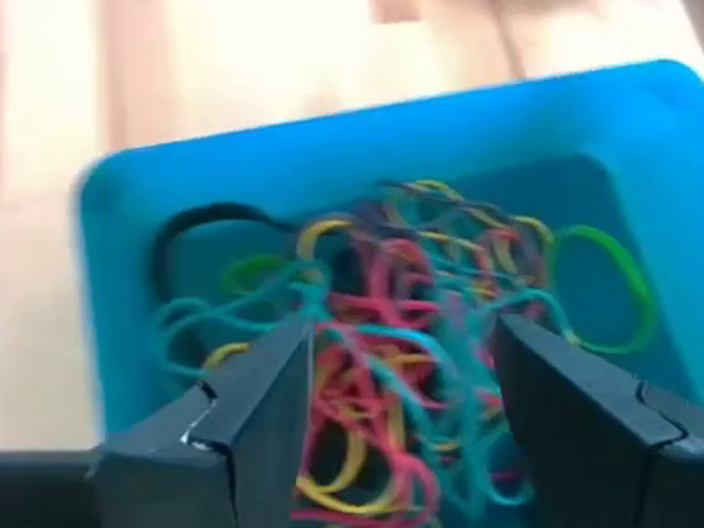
Input: In this picture, how far from the camera is the point at [196, 308]? Roughly is fine. Tell me briefly.
Output: The point at [196, 308] lies at roughly 9in from the camera.
Input: What is the distance between the camera and the point at [402, 170]? Roughly is fine. Tell me briefly.
Output: The point at [402, 170] appears at a camera distance of 10in.
Input: So how far away from us is the point at [0, 435] in this picture? Roughly is fine. Tell me briefly.
Output: The camera is separated from the point at [0, 435] by 9in.
